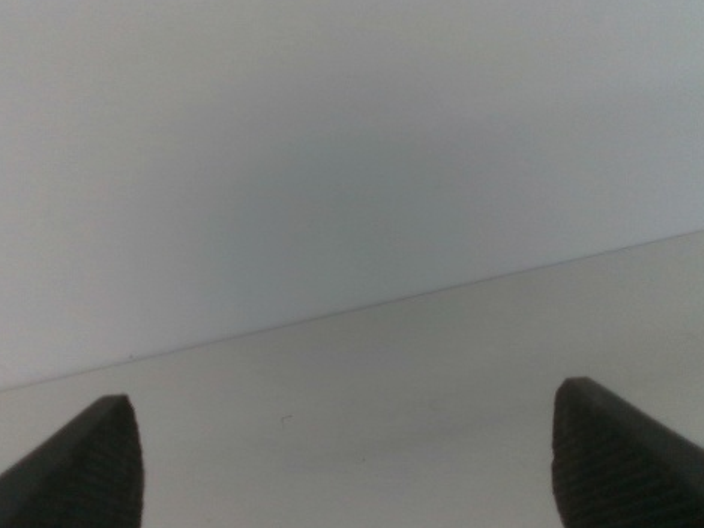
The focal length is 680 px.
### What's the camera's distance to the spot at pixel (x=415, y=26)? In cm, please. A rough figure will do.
~55 cm

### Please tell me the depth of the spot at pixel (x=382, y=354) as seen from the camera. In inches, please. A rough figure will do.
~23 in

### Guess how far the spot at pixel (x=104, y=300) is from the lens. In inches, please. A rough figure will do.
~23 in

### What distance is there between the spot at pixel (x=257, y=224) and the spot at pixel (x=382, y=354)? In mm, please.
~156 mm

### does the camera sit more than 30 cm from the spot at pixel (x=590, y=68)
Yes

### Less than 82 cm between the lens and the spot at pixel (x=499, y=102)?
Yes

